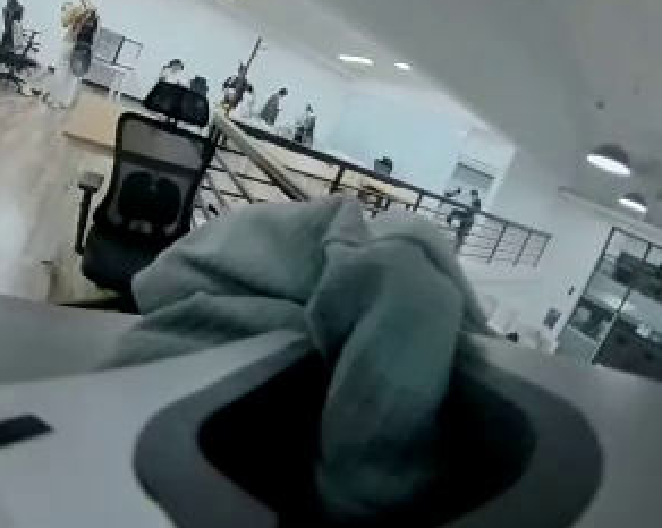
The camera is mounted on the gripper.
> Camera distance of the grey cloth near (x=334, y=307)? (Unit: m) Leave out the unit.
0.10
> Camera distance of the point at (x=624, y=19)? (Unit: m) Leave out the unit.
1.90
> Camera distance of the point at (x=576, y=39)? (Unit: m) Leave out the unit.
2.49
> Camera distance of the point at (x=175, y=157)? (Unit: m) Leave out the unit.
1.72
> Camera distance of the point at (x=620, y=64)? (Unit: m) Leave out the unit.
2.46
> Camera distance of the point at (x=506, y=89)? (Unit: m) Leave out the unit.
3.27
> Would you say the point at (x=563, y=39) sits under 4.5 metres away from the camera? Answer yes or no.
Yes
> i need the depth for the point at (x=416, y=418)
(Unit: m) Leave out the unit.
0.09
